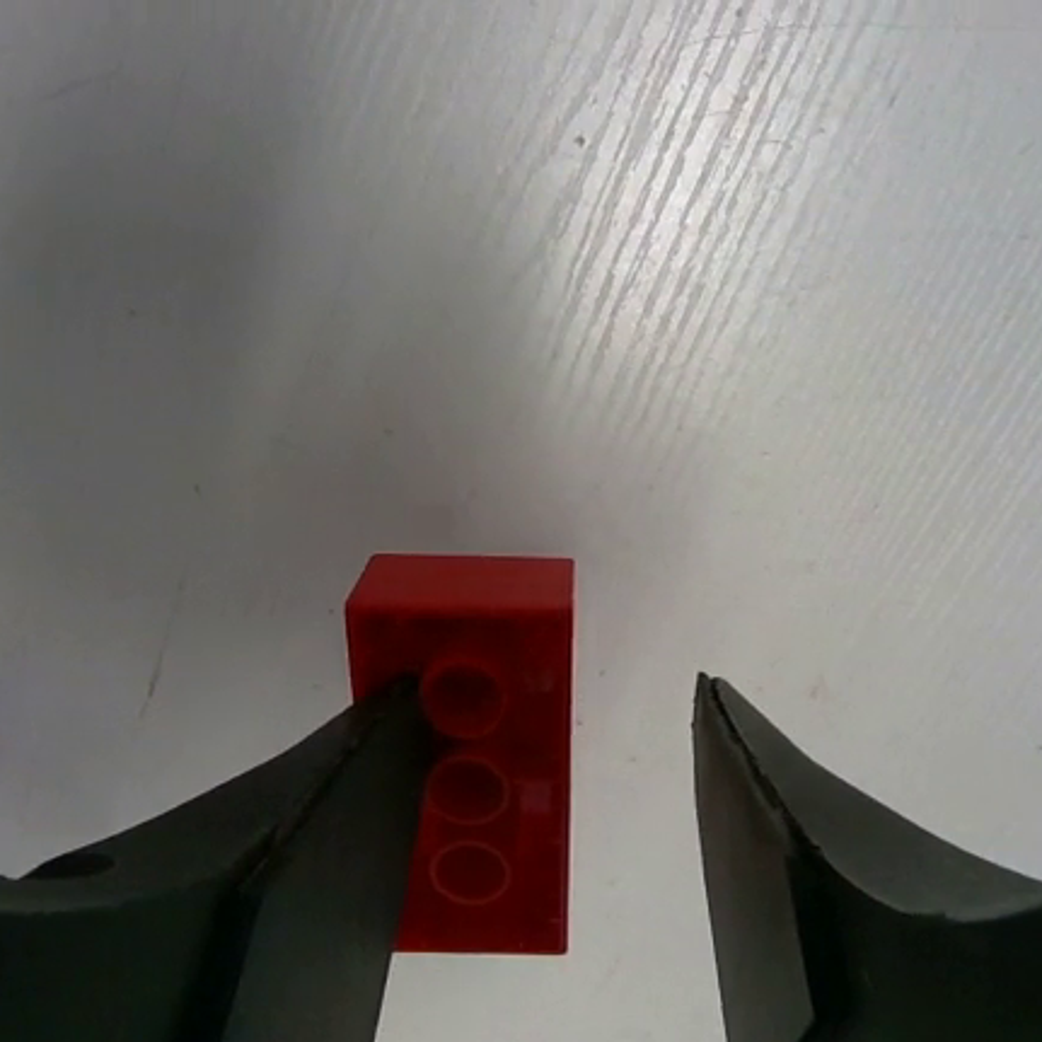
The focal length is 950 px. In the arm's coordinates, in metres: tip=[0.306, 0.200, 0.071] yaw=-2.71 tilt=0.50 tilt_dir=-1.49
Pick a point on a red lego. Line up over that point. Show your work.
Red lego: pixel (482, 627)
Going straight down, the gripper lands at: (557, 699)
Gap right in the picture ≈ -0.012 m
Gap up in the picture ≈ 0.017 m
Picture right, in the arm's axes = (cos(yaw), sin(yaw)) = (cos(-2.71), sin(-2.71)) = (-0.908, -0.418)
Picture up, in the arm's axes = (-sin(yaw), cos(yaw)) = (0.418, -0.908)
Move = gap right * picture right + gap up * picture up = -0.012 * (-0.908, -0.418) + 0.017 * (0.418, -0.908) = (0.018, -0.010) m
Goal = tip + move = (0.306, 0.200) + (0.018, -0.010) = (0.324, 0.190) m
Length of the move = sqrt(0.018^2 + (-0.010)^2) = 0.021 m
Lined up before moving (within 0.02 m)? 0.021 >= 0.02, so no
